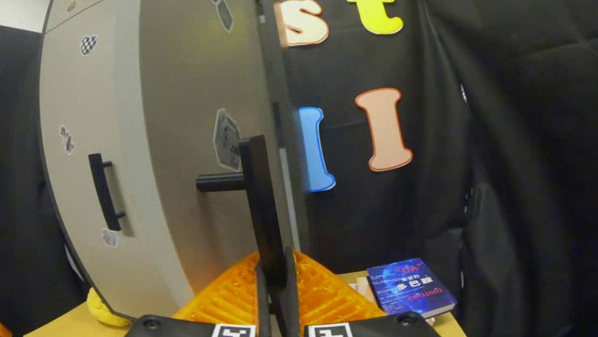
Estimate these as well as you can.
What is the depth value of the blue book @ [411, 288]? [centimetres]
It's roughly 48.3 cm from the lens.
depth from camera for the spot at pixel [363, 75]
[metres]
0.689 m.
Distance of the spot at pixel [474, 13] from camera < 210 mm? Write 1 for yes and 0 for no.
0
